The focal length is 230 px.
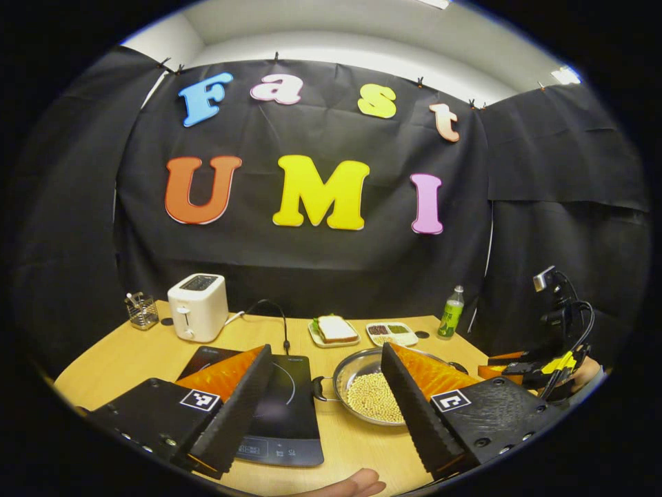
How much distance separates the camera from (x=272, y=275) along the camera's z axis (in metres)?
0.79

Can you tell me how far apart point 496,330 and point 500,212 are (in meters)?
0.67

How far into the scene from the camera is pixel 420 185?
2.809 feet

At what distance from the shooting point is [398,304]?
0.89 metres

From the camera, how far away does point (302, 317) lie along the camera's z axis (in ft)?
2.70

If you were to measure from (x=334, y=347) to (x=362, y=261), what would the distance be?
39.7 centimetres

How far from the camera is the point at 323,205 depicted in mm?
809

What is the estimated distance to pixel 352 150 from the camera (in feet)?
2.66

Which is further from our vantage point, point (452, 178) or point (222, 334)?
point (452, 178)

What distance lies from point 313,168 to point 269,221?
0.28 meters

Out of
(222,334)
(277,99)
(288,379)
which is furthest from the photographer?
(277,99)

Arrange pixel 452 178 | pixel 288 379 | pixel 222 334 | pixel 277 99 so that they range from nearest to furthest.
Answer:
pixel 288 379, pixel 222 334, pixel 277 99, pixel 452 178

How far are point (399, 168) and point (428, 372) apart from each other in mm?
911

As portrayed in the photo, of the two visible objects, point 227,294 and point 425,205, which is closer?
point 227,294

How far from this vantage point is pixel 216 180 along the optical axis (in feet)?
2.35

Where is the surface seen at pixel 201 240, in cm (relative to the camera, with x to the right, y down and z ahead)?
(-48.3, -3.5, 72.4)

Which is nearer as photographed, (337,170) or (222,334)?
(222,334)

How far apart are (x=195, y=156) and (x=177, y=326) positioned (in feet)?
2.29

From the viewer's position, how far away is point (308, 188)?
793 mm

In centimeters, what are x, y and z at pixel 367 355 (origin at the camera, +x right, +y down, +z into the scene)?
(7.6, 25.7, 41.1)

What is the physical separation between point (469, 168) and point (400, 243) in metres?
0.61

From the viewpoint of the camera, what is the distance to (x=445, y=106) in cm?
86.1

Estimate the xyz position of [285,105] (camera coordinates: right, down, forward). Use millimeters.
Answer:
(-194, -678, 730)
